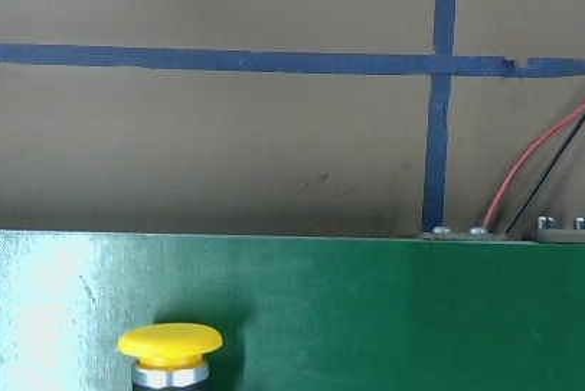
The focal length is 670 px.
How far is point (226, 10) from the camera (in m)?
0.34
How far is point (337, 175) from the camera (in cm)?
33.7
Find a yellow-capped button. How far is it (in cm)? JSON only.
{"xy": [163, 346], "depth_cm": 25.2}
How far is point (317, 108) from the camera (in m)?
0.34
